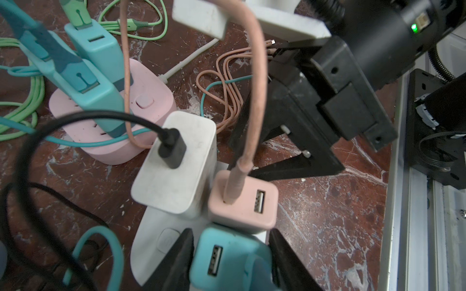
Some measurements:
the white charger @ (x=170, y=188) relative to gripper	Left by 0.031 meters, up by 0.032 meters, forward by 0.004 meters
finger-to-socket @ (x=156, y=234) gap	0.058 meters
